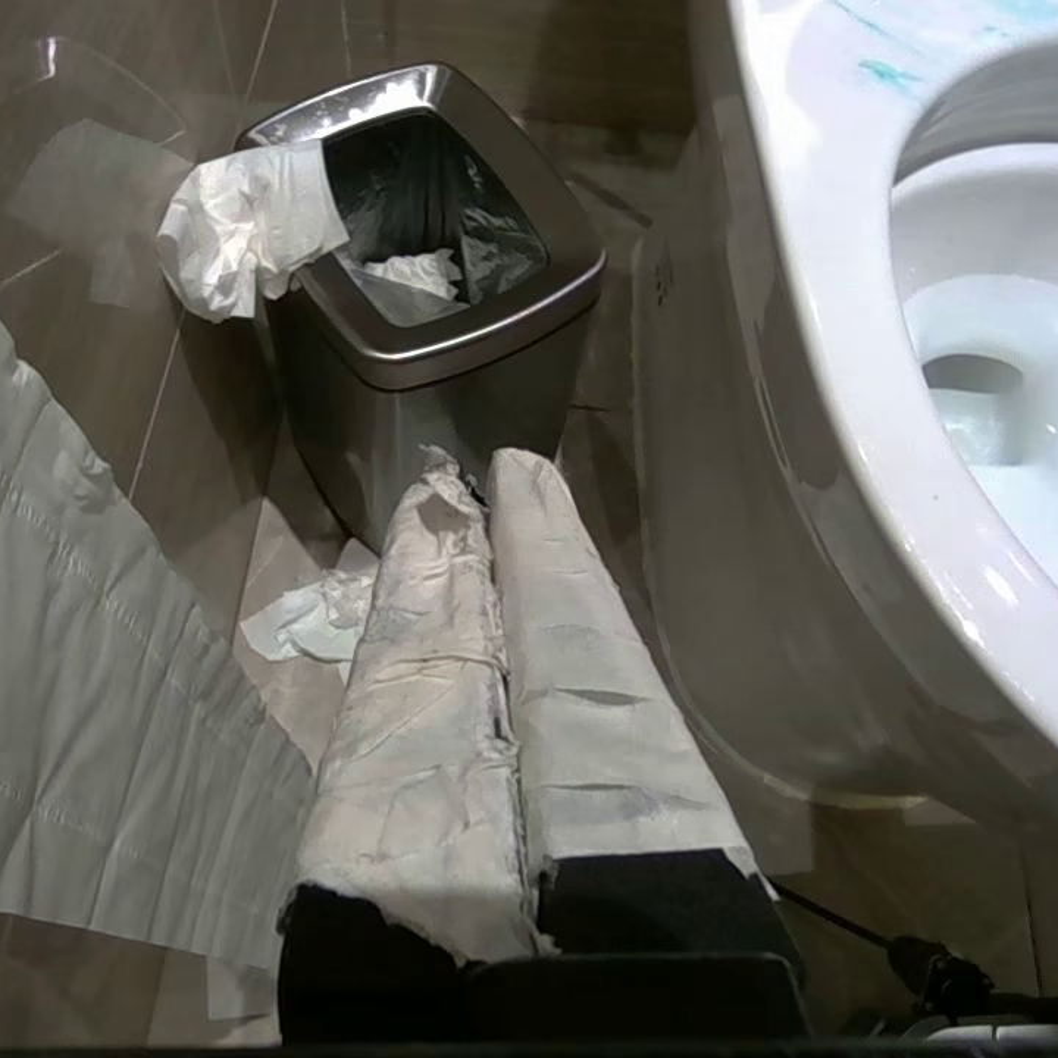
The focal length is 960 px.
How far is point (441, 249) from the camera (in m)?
0.718
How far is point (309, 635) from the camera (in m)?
0.762
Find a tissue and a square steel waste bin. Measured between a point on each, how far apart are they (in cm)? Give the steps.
Tissue: pixel (253, 222), depth ≈ 55.7 cm
Square steel waste bin: pixel (450, 376), depth ≈ 55.2 cm
Offset across the image ≈ 14.5 cm
Depth offset = 55.7 − 55.2 = 0.5 cm
Total distance = √(offset across the image² + depth offset²) = √(14.5² + 0.5²) = 14.5 cm
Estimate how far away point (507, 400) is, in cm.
60.9
